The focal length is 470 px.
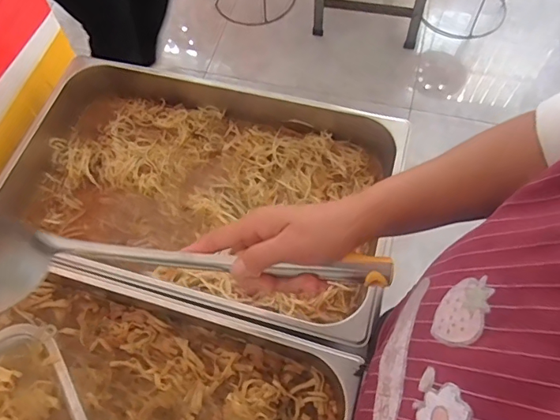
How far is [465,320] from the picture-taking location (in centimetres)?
26.7

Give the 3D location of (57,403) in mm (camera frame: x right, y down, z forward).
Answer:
(-194, 169, 401)

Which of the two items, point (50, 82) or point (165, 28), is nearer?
point (50, 82)

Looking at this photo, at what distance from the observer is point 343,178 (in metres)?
0.68

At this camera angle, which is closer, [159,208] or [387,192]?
[387,192]

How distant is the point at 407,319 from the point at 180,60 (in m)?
1.85

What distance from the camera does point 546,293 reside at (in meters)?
0.24

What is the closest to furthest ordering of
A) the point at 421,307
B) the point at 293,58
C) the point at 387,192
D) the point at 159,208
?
the point at 421,307 → the point at 387,192 → the point at 159,208 → the point at 293,58

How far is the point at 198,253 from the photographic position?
38.1 centimetres

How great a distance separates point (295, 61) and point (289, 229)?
5.389 feet

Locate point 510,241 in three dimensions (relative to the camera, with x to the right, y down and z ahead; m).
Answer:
(0.130, 0.018, 0.272)

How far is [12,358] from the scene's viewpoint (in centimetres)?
42.0

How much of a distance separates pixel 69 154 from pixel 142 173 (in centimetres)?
12.9

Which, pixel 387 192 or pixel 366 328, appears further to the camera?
pixel 366 328

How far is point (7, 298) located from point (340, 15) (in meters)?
1.68

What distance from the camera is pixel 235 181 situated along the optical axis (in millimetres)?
686

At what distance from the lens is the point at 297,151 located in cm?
69.9

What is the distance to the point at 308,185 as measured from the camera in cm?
68.0

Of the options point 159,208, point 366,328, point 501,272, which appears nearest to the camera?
point 501,272

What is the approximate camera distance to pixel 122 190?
0.69 meters

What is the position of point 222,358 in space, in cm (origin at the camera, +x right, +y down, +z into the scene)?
(-6.9, 17.7, 55.8)

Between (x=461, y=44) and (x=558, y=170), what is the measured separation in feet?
6.82

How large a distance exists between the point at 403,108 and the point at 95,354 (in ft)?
4.84
